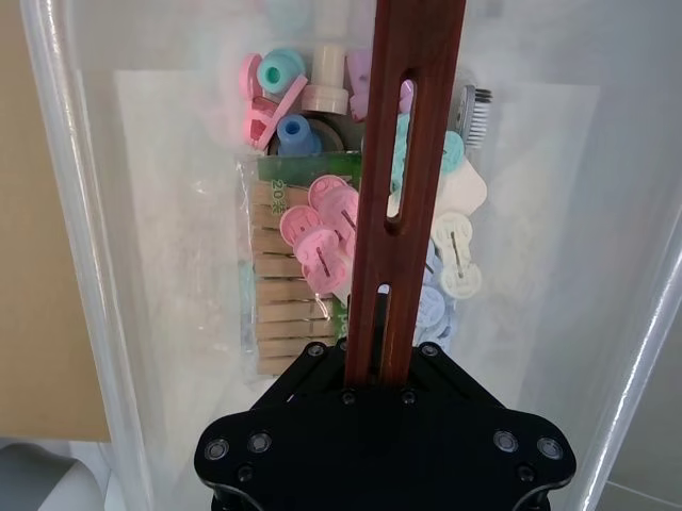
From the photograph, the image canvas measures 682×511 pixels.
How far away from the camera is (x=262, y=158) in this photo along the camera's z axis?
268 mm

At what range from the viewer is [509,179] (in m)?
0.295

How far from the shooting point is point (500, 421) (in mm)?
114

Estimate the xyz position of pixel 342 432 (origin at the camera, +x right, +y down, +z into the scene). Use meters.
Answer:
(0.001, 0.047, 0.111)

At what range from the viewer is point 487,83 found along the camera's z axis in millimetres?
268

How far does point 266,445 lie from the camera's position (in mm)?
107

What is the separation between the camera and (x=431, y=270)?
0.276m

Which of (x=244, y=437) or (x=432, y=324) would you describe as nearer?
(x=244, y=437)

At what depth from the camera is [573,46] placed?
0.259 m

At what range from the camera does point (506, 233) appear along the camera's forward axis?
0.316 meters

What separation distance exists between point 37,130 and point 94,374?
21.9 centimetres

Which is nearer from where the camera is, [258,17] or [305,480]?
[305,480]

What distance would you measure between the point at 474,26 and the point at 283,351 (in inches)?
9.81

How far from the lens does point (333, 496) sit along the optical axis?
9.5 cm

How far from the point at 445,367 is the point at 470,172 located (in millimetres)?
170

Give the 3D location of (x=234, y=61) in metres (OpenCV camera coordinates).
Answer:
(-0.062, -0.116, 0.248)

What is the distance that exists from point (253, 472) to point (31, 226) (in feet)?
1.110

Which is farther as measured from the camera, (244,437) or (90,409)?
(90,409)

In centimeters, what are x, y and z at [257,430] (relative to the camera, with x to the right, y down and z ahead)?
(-2.2, 4.7, 11.2)

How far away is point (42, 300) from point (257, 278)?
0.707 ft

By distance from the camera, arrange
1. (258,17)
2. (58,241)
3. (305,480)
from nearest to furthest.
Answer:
1. (305,480)
2. (258,17)
3. (58,241)

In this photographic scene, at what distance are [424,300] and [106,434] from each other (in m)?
0.350

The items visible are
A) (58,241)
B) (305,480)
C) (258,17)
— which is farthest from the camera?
(58,241)
